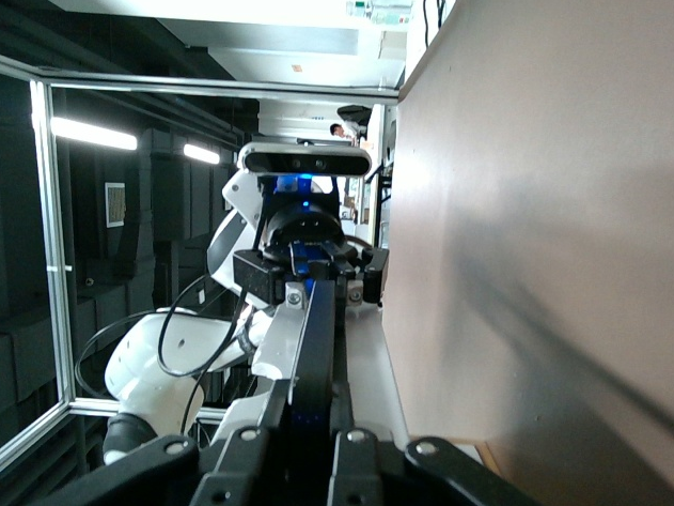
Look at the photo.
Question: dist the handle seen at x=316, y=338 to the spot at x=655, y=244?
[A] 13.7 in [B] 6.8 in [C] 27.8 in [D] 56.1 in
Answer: [B]

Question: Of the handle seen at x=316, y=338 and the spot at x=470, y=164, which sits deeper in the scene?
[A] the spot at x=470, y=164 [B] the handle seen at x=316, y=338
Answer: [A]

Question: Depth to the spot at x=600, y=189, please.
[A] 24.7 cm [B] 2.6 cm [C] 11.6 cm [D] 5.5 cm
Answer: [A]

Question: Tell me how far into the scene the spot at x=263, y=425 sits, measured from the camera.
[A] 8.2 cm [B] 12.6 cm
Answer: [B]

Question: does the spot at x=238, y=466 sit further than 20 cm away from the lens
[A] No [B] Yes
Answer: [A]

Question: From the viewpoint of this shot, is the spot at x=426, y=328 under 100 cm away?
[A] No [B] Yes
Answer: [B]

